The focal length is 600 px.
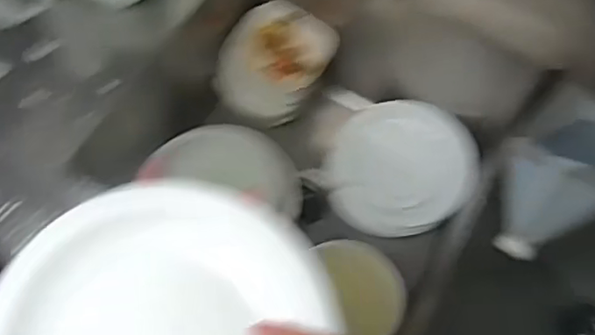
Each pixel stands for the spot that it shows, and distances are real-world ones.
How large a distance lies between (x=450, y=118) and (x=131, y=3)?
1.844ft

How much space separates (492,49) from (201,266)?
78.6 centimetres

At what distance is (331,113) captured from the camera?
1228mm

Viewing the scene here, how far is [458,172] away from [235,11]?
1.539 feet

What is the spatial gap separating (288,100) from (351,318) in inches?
15.47

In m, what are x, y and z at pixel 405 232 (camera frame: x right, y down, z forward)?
(0.178, 0.108, 1.013)

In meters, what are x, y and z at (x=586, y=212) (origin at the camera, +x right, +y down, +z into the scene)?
(0.366, 0.057, 0.784)

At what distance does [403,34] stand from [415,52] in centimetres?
3.9

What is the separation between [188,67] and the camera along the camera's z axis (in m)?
0.995

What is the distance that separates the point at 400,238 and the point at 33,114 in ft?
2.003

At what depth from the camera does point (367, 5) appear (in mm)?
1066

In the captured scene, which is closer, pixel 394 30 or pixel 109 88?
pixel 109 88

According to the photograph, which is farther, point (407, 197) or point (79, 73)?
point (407, 197)

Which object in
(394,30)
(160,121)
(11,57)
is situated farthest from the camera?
(394,30)

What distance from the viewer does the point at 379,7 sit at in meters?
1.063

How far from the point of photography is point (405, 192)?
1.017 metres

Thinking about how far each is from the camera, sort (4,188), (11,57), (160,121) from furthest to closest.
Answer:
1. (160,121)
2. (11,57)
3. (4,188)

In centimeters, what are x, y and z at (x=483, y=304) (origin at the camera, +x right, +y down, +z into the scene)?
(29.1, 21.5, 96.9)

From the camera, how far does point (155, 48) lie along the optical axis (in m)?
0.927

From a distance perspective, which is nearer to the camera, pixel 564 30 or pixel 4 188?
pixel 4 188

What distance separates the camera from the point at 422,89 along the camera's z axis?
112.9 cm

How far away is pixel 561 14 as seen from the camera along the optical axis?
2.951ft

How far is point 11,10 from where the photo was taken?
0.873 m
